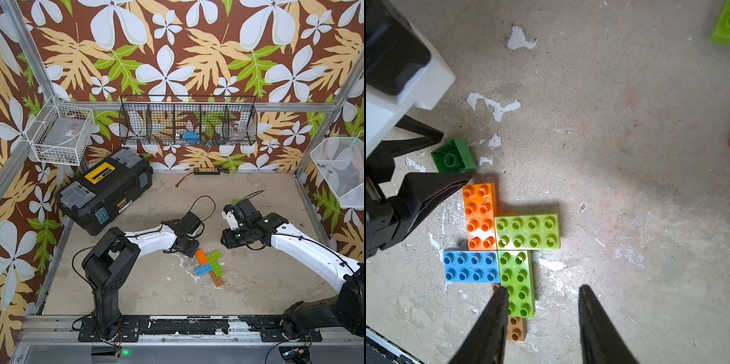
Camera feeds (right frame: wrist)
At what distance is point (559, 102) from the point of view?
0.201 metres

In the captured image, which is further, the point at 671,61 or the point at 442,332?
the point at 442,332

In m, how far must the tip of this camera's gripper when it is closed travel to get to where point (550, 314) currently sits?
0.149

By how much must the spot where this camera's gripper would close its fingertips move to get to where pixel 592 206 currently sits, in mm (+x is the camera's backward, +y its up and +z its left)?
(-107, 28, -46)

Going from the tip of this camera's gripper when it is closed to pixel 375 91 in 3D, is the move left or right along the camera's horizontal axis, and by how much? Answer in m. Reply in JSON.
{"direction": "left", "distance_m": 0.083}

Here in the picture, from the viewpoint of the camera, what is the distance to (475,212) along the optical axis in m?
0.206

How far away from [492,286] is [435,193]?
0.117m

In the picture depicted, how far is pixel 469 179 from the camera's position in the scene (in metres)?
0.204

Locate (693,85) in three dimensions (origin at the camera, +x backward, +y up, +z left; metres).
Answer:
(-0.179, 0.077, -0.124)

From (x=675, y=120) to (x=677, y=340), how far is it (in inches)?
7.46

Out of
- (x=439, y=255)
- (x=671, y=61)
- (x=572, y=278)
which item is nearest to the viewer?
(x=671, y=61)

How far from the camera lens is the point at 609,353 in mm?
61

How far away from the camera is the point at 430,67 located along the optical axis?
103 millimetres

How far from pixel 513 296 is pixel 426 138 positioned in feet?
0.579

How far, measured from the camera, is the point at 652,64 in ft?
0.602

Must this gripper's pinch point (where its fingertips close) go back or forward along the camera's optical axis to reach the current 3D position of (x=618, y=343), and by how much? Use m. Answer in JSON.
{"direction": "back", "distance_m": 0.031}

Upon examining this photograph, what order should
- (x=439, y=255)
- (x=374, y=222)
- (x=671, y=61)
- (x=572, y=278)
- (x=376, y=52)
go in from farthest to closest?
1. (x=439, y=255)
2. (x=572, y=278)
3. (x=671, y=61)
4. (x=374, y=222)
5. (x=376, y=52)

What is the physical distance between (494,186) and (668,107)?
177 millimetres

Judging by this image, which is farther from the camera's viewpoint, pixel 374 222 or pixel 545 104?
pixel 545 104

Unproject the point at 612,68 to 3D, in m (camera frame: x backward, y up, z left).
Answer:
(-0.190, 0.097, -0.059)

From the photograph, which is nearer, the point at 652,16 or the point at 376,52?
the point at 376,52

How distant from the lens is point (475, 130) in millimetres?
220

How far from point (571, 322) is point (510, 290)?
0.236ft

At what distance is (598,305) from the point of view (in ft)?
0.268

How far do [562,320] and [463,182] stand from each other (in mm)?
169

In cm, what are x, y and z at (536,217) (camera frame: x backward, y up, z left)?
(-19.5, -3.1, 1.2)

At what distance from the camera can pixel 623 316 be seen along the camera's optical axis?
204 millimetres
